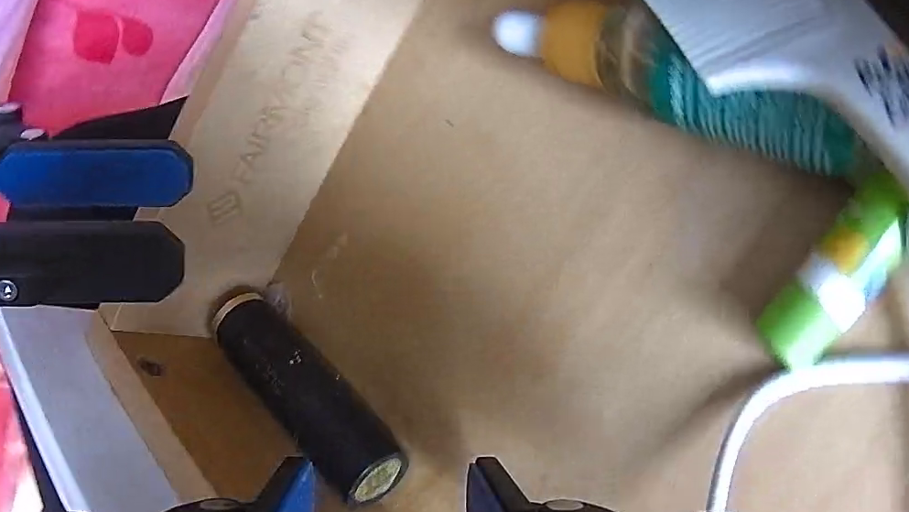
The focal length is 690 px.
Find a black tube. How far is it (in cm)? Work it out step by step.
Position in the image: (333, 428)
Edge pixels: (279, 421), (337, 370)
Size in pixels = √((337 - 279)² + (421 - 370)²) = 77 px
Physical size ≈ 2.3 cm
Depth = focal length · physical size / size in pixels = 690 · 2.3 / 77 = 20.6 cm
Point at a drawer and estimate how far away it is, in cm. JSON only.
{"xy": [537, 275], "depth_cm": 18.9}
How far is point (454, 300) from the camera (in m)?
0.205
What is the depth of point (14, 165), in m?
0.166
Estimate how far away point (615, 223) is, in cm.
17.5
